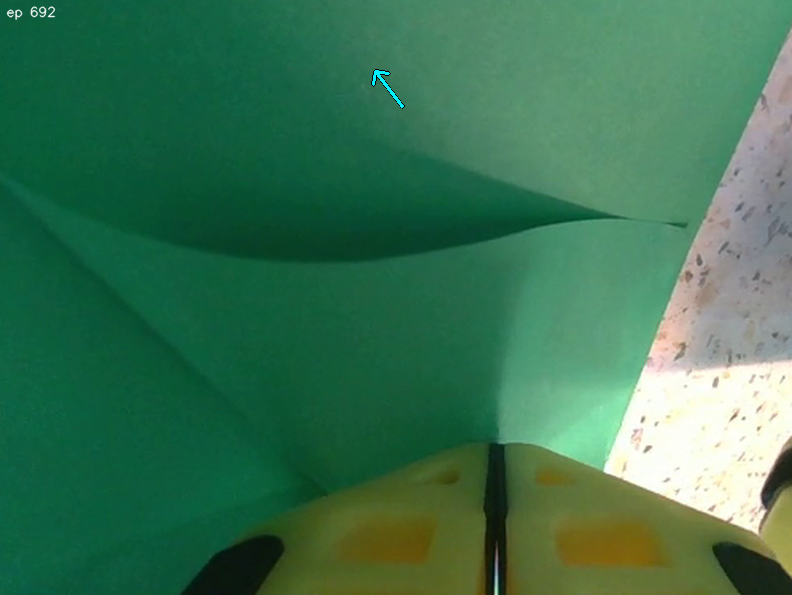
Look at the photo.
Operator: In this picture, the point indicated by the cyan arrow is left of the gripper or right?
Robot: left
